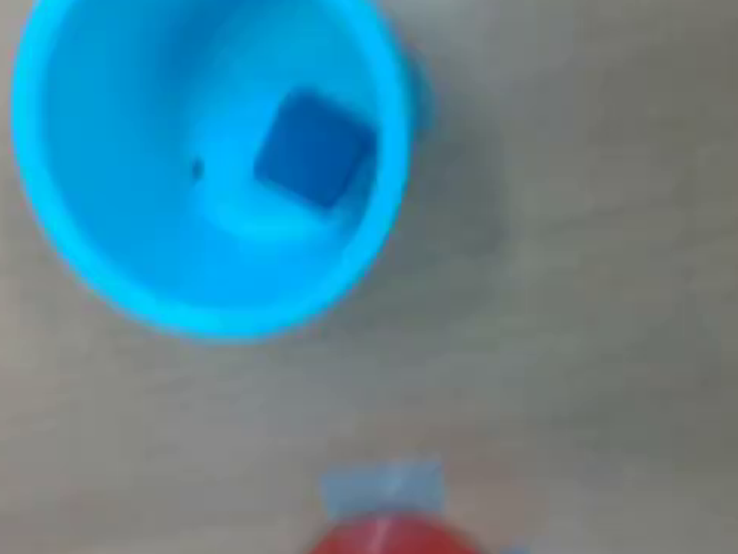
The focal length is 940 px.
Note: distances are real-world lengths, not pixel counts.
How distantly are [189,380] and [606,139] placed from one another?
0.16m

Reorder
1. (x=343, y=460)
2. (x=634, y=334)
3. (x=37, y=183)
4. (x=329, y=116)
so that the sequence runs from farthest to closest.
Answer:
1. (x=343, y=460)
2. (x=634, y=334)
3. (x=329, y=116)
4. (x=37, y=183)

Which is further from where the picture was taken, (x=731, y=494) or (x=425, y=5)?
(x=731, y=494)

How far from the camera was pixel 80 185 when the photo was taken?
0.25 m

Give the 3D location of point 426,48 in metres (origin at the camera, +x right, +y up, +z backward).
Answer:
(0.018, 0.070, -0.285)

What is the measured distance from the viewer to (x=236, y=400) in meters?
0.33

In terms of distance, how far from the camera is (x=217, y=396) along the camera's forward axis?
332mm

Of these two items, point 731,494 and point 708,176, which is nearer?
point 708,176

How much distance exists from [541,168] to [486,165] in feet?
0.06

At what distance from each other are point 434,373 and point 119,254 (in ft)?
0.38

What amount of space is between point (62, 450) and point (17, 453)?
18mm

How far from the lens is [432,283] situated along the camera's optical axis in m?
0.31

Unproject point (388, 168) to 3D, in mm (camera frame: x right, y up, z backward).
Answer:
(5, 26, -221)

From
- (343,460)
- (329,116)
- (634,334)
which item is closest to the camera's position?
(329,116)

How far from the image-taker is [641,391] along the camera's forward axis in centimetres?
30.4

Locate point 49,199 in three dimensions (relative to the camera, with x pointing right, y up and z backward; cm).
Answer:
(-8.1, 2.0, -24.1)

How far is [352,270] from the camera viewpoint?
23.1cm

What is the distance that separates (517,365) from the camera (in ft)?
1.01

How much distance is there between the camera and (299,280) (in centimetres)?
25.0

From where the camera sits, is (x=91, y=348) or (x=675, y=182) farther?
(x=91, y=348)

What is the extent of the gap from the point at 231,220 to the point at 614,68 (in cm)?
12.7

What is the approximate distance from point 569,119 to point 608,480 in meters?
0.12

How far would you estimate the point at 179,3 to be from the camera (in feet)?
0.87
